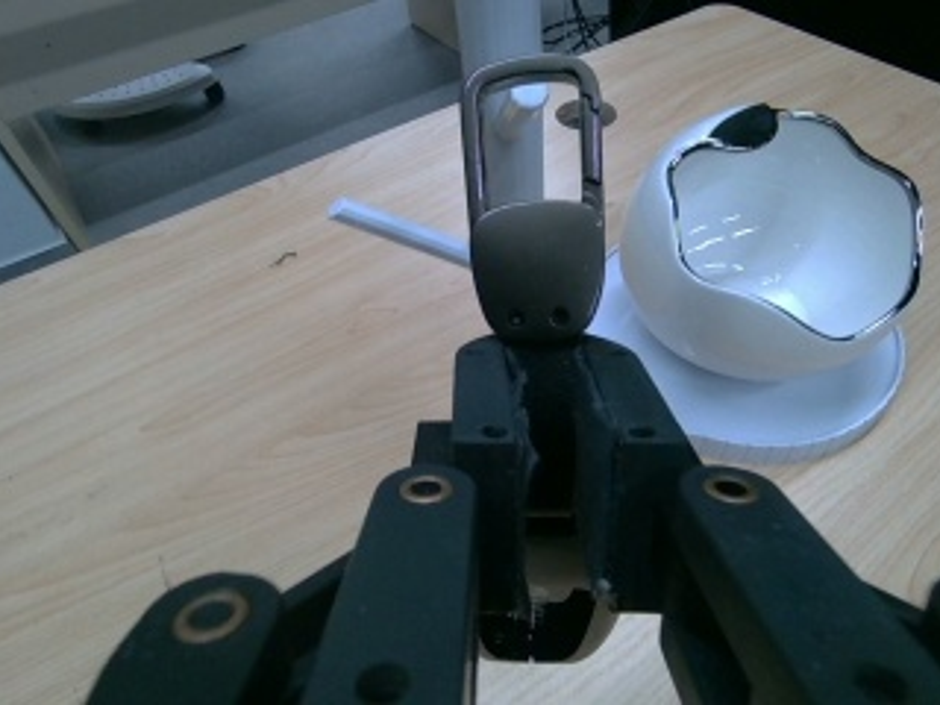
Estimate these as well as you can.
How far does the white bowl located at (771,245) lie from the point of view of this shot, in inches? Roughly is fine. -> 14 inches
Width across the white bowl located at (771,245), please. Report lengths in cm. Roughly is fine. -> 13 centimetres
